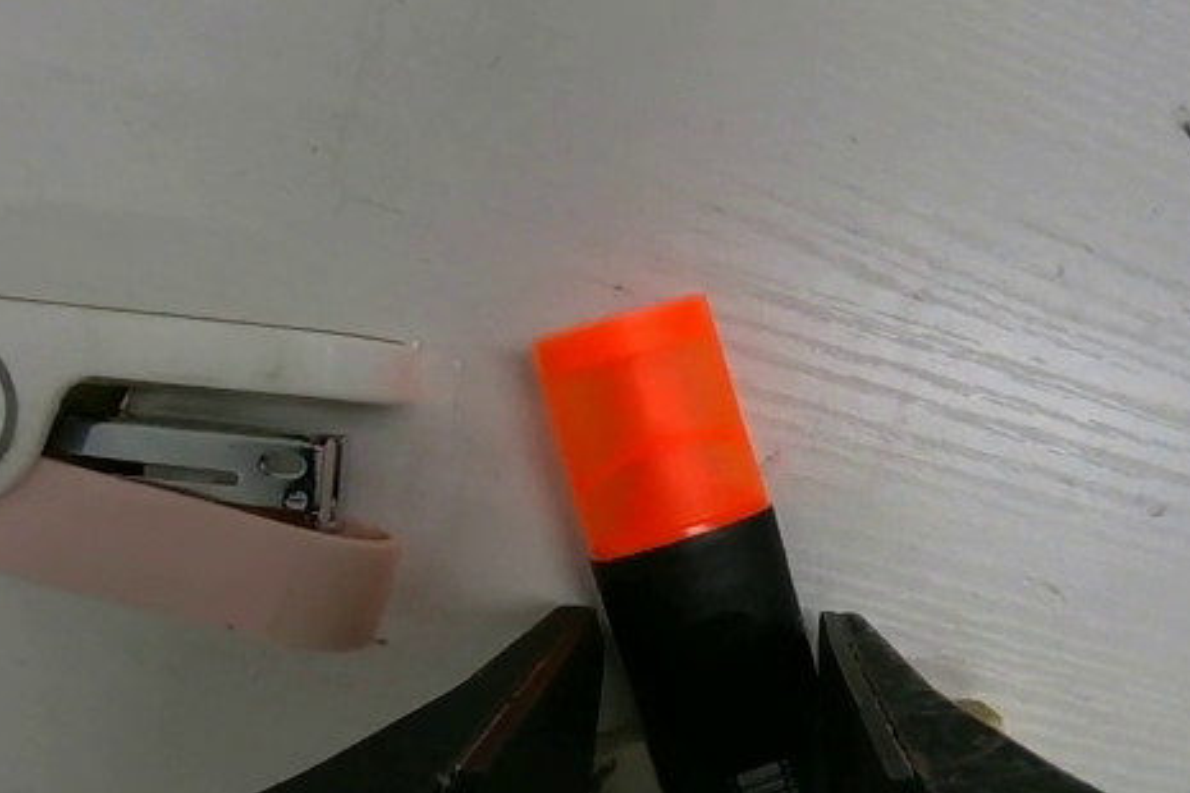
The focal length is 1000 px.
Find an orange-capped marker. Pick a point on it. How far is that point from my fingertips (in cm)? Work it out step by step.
Where the fingertips would meet: pixel (705, 630), depth ≈ 14.9 cm
Orange-capped marker: pixel (653, 443), depth ≈ 13.6 cm
Ahead = object depth − fingertip depth = 13.6 − 14.9 = -1.3 cm
Right of the fingertips ≈ -0.6 cm
Down from the fingertips ≈ -2.7 cm
Straight-line distance = √(ahead² + right² + down²) = √((-1.3)² + (-0.6)² + (-2.7)²) = 3.1 cm
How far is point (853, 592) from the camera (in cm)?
15.7
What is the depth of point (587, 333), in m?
0.136
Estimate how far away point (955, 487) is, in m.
0.158
